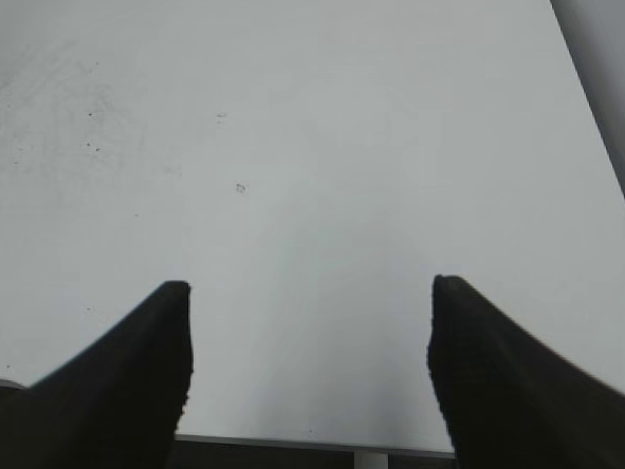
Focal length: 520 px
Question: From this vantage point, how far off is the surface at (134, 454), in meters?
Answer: 0.086 m

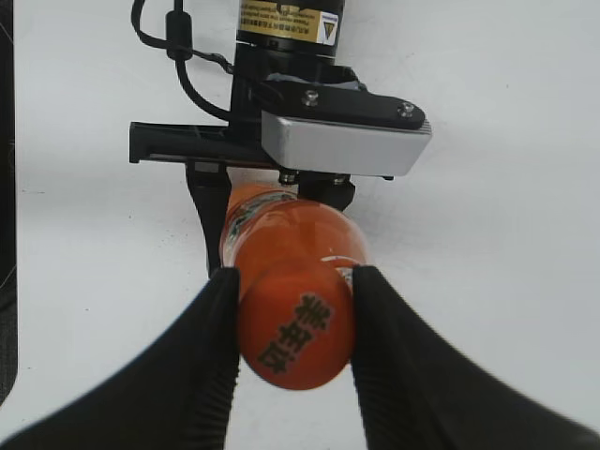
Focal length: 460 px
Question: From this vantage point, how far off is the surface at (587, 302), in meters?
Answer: 0.435 m

